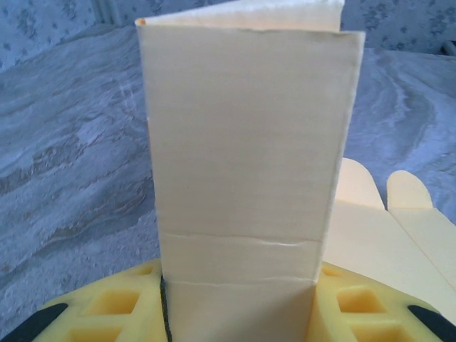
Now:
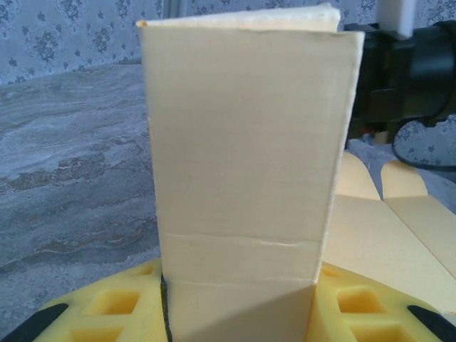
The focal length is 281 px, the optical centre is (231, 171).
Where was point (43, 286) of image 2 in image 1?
[65, 271]
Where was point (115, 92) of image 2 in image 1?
[64, 74]
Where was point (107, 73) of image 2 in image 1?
[49, 58]
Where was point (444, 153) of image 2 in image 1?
[418, 29]
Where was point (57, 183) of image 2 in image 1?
[39, 176]
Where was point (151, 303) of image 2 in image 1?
on the gripper
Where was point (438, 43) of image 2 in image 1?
out of view
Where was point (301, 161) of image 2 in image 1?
moved
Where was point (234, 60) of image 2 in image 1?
moved
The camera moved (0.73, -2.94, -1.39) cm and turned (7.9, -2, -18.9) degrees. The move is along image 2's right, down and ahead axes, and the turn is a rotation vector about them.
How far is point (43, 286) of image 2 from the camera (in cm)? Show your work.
Same point in image 1: (65, 271)
Lens distortion: small
Corrected for the turn = (65, 271) rotated by (-7.9, 2, 18.9) degrees = (41, 253)
Shift in y = 253 - 286 = -33 px
Pixels from centre = 253 - 171 = 82 px
Depth = (focal length · move down - pixels from centre · move ahead) / shift = (281 · (-2.94) - 82 · (-1.39)) / (-33) = (-826.14 - (-113.98)) / (-33) = -712.16 / (-33) = 21.6 cm
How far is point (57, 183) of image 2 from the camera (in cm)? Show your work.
Same point in image 1: (39, 176)
Lens distortion: small
Corrected for the turn = (39, 176) rotated by (-7.9, 2, 18.9) degrees = (56, 154)
Shift in y = 154 - 183 = -29 px
Pixels from centre = 154 - 171 = -17 px
Depth = (focal length · move down - pixels from centre · move ahead) / shift = (281 · (-2.94) - (-17) · (-1.39)) / (-29) = (-826.14 - 23.63) / (-29) = -849.77 / (-29) = 29.3 cm
